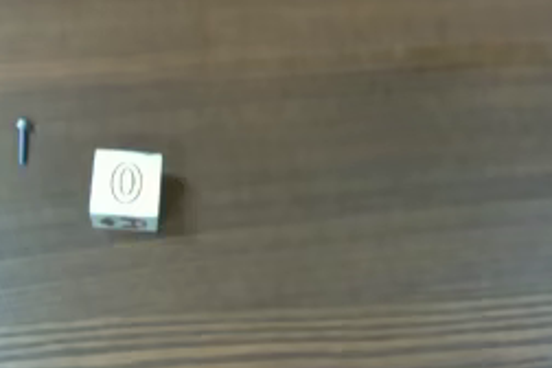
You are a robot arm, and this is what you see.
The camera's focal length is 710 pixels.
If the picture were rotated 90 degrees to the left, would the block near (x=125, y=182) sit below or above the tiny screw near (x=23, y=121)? Above
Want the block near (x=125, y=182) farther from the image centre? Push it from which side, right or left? Right
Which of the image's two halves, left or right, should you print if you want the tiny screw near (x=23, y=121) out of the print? Right
